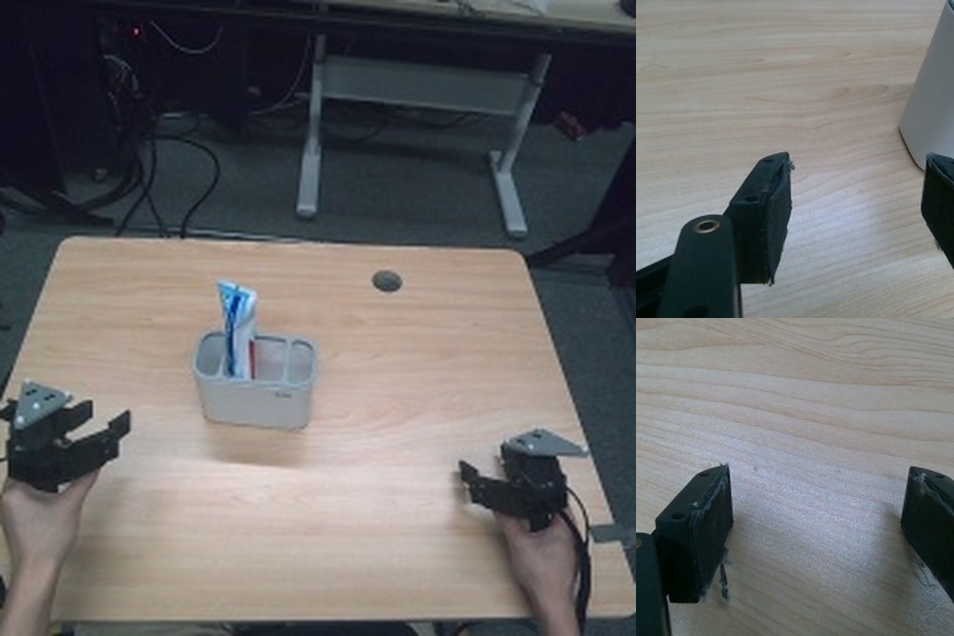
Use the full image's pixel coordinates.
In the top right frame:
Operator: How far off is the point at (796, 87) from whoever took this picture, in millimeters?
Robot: 279 mm.
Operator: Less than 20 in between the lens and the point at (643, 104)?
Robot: Yes.
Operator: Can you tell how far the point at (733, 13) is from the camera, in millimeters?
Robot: 359 mm.
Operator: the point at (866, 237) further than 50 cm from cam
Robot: No.
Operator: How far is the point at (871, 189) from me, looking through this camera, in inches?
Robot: 8.3 in.
